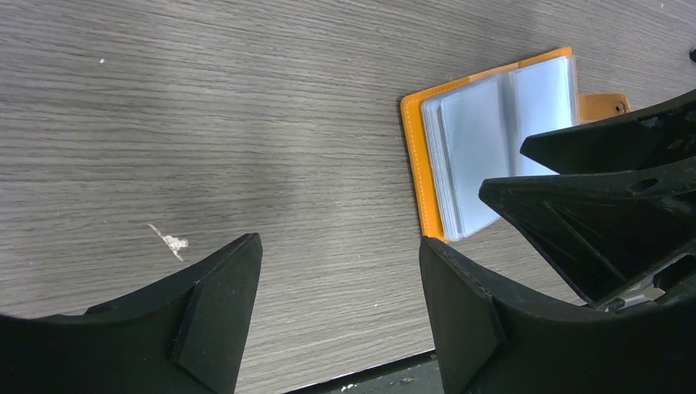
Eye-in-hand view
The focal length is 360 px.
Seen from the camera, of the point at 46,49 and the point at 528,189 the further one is the point at 528,189.
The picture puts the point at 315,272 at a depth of 21.0 cm.
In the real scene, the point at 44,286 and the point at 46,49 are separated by 9.5 cm, point to point.
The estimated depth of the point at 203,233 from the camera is 17.6 cm.
